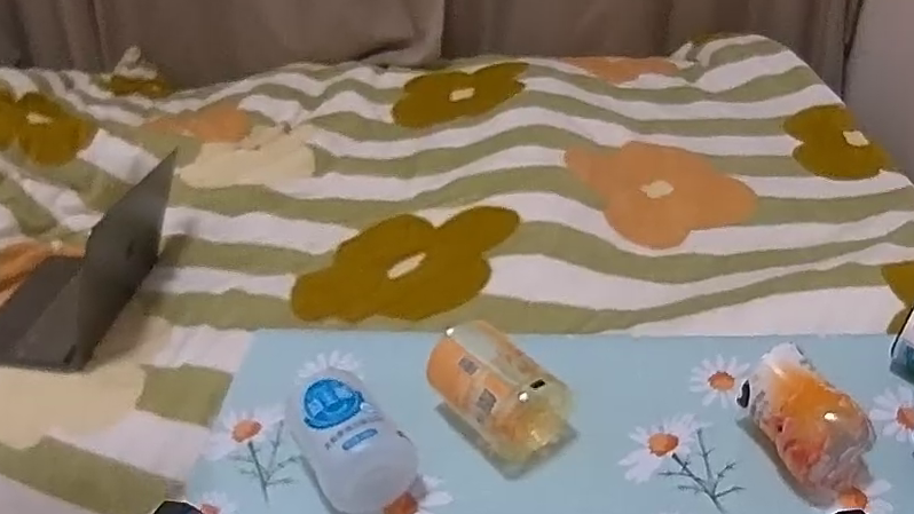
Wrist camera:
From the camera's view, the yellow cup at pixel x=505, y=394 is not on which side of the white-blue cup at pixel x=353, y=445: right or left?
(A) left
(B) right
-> (A) left
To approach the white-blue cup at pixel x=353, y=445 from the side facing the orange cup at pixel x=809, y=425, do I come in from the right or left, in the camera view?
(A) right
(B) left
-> (A) right
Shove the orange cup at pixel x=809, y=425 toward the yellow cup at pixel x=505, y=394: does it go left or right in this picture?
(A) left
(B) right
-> (A) left
